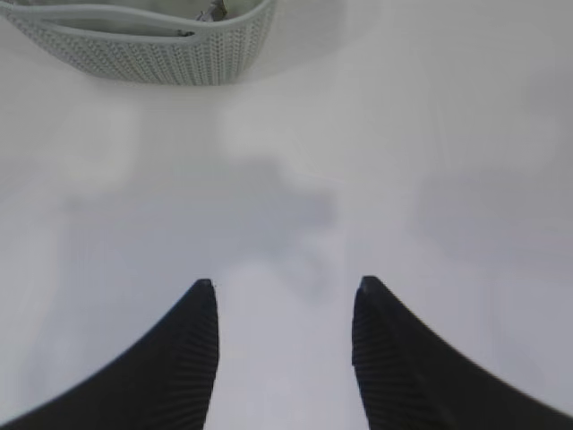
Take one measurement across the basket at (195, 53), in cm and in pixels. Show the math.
Real span: about 11.9 cm
Edges: (35, 42), (262, 42)
Span in pixels = 262 - 35 = 227 px
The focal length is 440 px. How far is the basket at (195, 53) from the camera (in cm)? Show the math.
Depth = focal length * real span / span in pixels = 440 * 11.9 / 227 = 23.1 cm
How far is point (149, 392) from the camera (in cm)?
6.9
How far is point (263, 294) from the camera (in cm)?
27.1
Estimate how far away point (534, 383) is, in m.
0.275
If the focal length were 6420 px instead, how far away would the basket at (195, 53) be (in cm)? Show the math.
Depth = focal length * real span / span in pixels = 6420 * 11.9 / 227 = 336.6 cm
